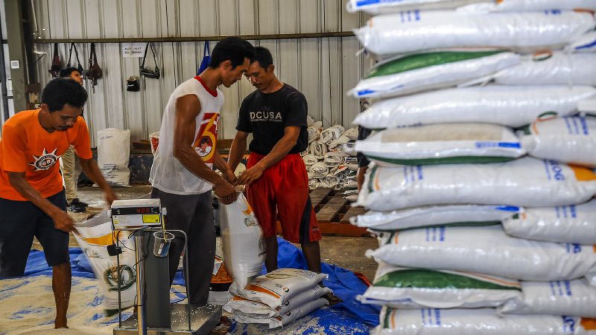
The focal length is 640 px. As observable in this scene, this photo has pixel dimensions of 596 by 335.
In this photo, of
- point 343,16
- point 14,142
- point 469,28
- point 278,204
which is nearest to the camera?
point 469,28

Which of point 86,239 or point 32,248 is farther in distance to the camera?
point 32,248

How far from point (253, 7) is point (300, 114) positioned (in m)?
5.94

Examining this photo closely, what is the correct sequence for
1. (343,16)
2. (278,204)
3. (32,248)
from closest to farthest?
(278,204) → (32,248) → (343,16)

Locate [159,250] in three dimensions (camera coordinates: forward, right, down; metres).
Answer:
(3.16, -0.68, 0.41)

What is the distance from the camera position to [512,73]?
236cm

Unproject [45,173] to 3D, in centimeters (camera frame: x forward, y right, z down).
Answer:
(399, -157, 4)

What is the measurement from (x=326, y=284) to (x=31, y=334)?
2472mm

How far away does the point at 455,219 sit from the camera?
2469 mm

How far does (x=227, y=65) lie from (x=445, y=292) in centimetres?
213

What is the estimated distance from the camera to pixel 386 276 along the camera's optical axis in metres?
2.55

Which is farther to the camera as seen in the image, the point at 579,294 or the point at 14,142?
the point at 14,142

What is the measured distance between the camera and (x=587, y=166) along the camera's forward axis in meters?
2.40

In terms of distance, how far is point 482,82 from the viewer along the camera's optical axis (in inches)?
94.3

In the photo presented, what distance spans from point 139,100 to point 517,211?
904 cm

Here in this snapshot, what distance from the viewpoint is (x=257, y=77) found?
462 cm

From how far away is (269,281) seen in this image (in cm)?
425

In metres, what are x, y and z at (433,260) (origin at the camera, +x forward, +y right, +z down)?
(2.45, 0.52, 0.35)

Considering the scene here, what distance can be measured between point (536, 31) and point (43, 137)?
2831mm

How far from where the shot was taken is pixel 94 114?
10.9 metres

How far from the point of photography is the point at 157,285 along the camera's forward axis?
348 cm

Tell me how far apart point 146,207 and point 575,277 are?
6.23 ft
